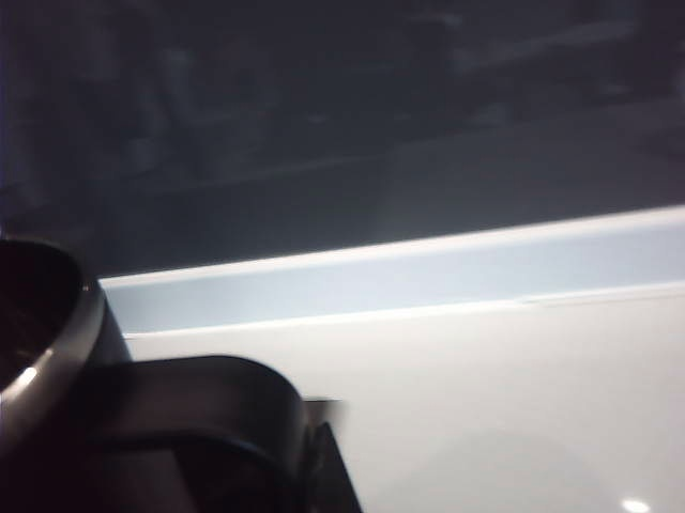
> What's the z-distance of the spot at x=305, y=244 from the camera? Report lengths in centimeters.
40.6 cm
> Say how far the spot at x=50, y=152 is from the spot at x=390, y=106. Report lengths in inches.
11.1 in
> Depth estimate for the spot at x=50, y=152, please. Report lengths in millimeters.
406 mm
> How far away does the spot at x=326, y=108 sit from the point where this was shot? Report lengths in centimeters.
35.9 cm
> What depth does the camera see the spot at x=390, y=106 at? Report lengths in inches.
13.9 in
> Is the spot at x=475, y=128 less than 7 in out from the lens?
no
